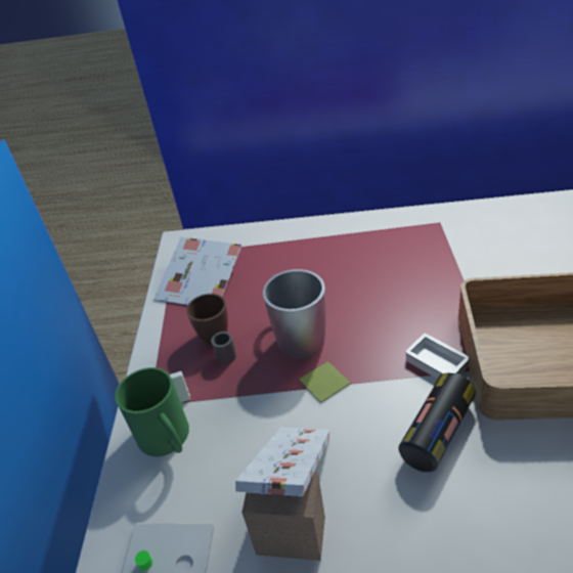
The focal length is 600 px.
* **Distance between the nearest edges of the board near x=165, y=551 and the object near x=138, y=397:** 8.7 centimetres
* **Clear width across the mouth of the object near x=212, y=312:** 5.7 centimetres
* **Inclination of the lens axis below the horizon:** 41°
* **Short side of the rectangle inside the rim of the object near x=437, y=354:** 4.0 centimetres
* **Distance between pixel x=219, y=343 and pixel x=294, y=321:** 14.7 centimetres
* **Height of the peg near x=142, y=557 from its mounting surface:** 1.4 centimetres
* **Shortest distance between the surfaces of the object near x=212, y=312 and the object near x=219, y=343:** 0.7 centimetres
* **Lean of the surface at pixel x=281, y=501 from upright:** 90°
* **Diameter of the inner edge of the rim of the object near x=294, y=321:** 8.4 centimetres
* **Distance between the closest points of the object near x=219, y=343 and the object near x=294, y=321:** 6.3 centimetres
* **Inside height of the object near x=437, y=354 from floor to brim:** 1.6 centimetres
